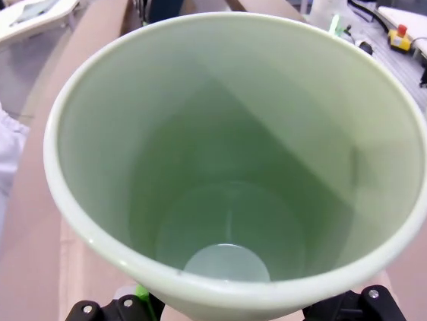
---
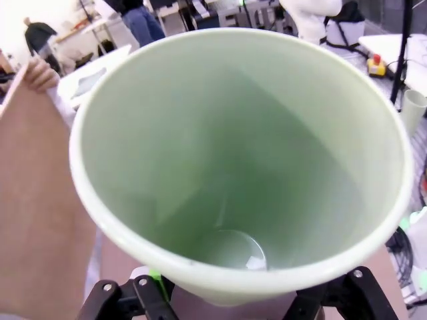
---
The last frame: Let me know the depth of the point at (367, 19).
About 101 inches from the camera.
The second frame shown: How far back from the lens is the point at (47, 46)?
I'd say 109 inches.
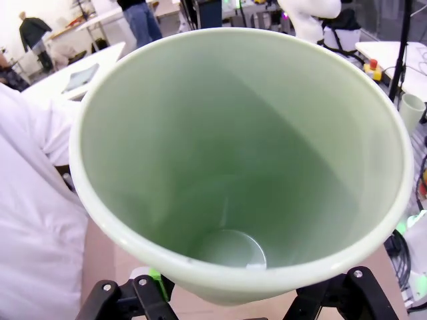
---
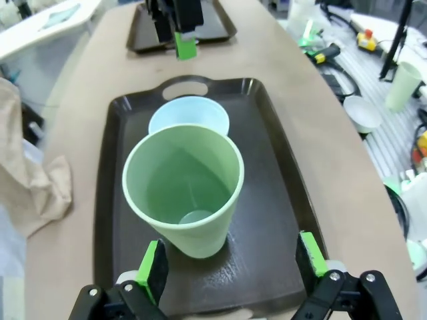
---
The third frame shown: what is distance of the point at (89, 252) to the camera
Approximately 18 inches.
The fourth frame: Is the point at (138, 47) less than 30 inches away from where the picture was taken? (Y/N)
Y.
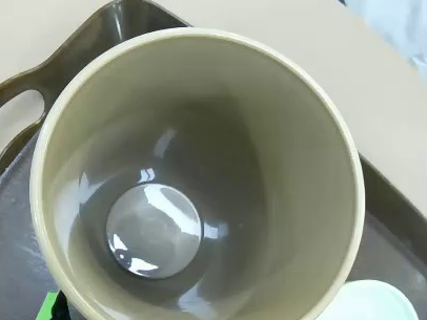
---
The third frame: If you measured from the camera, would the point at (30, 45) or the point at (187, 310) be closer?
That's the point at (187, 310).
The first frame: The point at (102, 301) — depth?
The point at (102, 301) sits about 9 inches away.
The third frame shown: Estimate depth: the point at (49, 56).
The depth is 114 inches.
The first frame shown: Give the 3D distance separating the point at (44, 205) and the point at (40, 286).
Somewhere around 4 inches.
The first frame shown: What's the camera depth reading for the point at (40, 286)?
That's 9 inches.
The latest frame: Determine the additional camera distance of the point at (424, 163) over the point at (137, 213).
It's 3 inches deeper.
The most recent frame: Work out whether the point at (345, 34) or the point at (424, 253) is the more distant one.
The point at (345, 34) is deeper.
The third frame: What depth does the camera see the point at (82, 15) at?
About 119 inches from the camera.
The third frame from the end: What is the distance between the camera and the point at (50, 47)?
Close to 107 inches.
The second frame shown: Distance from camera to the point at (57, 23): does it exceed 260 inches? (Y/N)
N.
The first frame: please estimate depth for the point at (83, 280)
Maybe 10 inches.
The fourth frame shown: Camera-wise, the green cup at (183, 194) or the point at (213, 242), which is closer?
The point at (213, 242) is closer.
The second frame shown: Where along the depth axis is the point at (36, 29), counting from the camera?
About 99 inches.
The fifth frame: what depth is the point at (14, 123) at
10 inches from the camera.
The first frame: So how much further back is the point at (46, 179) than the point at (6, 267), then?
Something like 3 inches.
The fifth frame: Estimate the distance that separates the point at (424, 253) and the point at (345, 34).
roughly 7 inches
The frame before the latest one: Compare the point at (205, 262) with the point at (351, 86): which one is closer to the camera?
The point at (205, 262) is closer.
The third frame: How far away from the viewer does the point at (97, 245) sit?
Somewhere near 18 inches.
